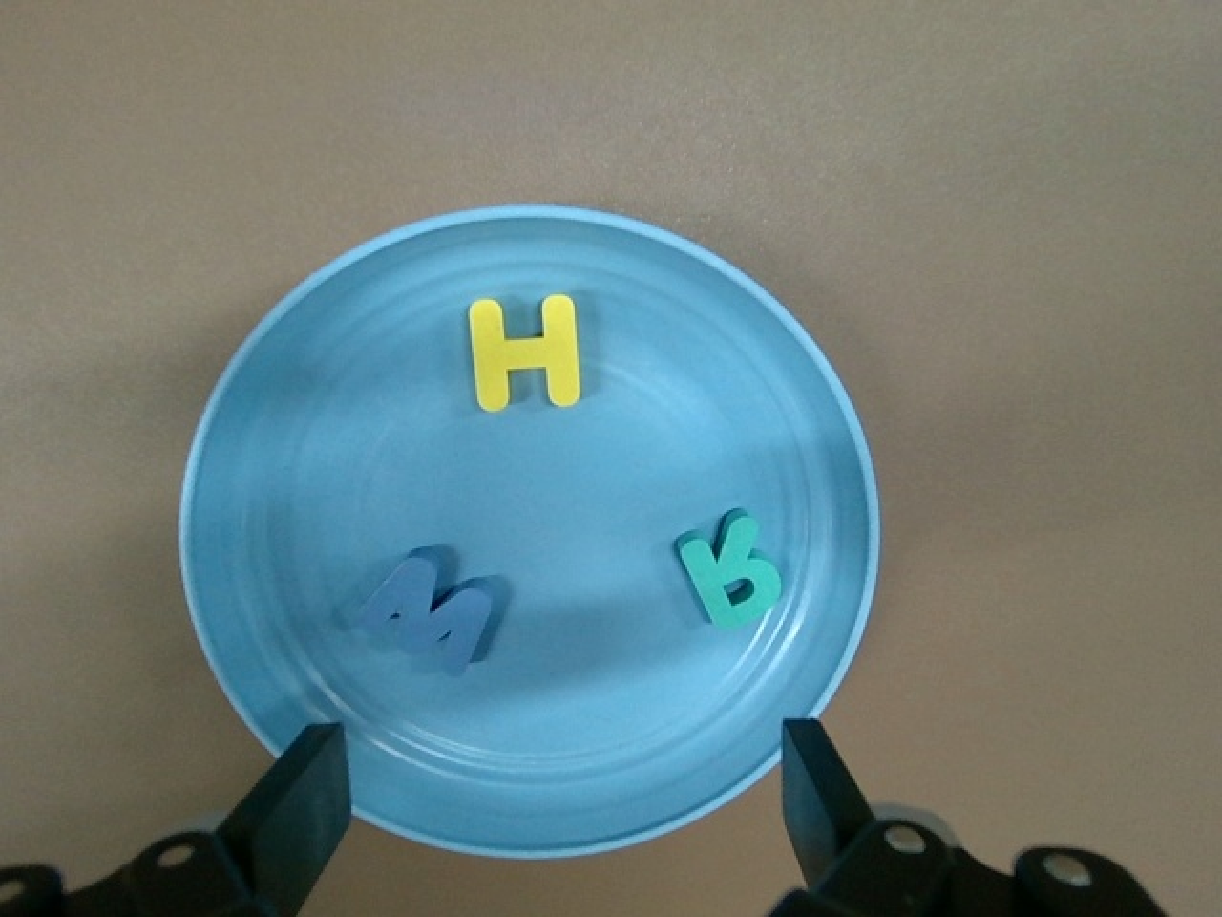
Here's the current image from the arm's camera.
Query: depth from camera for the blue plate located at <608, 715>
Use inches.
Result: 9.6in
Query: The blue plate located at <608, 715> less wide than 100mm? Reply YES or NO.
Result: NO
